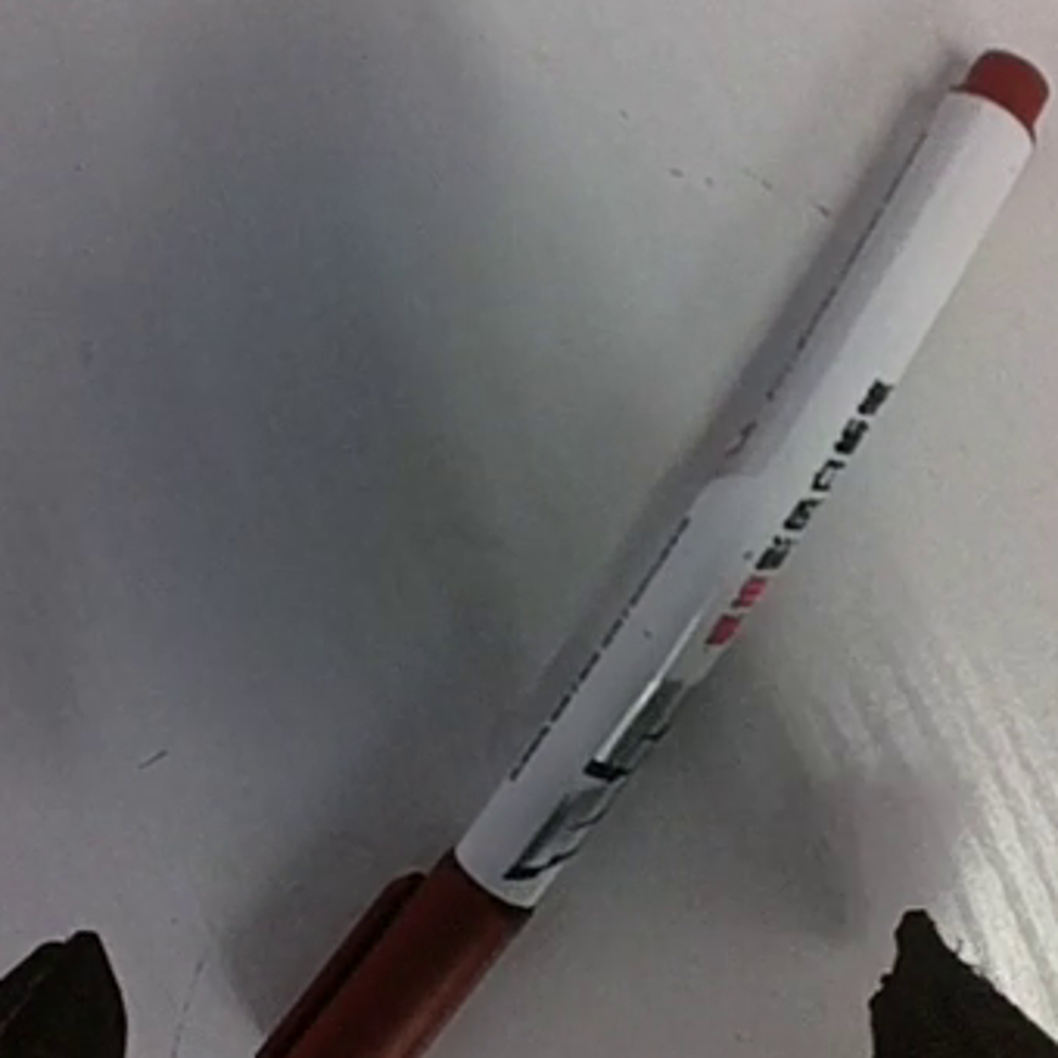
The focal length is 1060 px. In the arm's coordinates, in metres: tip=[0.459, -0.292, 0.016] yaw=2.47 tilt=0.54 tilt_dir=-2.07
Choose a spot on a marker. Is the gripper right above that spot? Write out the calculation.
Marker: pixel (415, 956)
Where the gripper would land: (515, 963)
Error right in the picture: about -0.010 m
Error up in the picture: about 0.001 m
Picture right, in the arm's axes = (cos(yaw), sin(yaw)) = (cos(2.47), sin(2.47)) = (-0.783, 0.622)
Picture up, in the arm's axes = (-sin(yaw), cos(yaw)) = (-0.622, -0.783)
Move = error right * picture right + error up * picture up = -0.010 * (-0.783, 0.622) + 0.001 * (-0.622, -0.783) = (0.007, -0.007) m
New position = tip + move = (0.459, -0.292) + (0.007, -0.007) = (0.466, -0.299) m
Length of the move = sqrt(0.007^2 + (-0.007)^2) = 0.010 m
Lined up (within 0.02 m)? 0.010 < 0.02, so yes
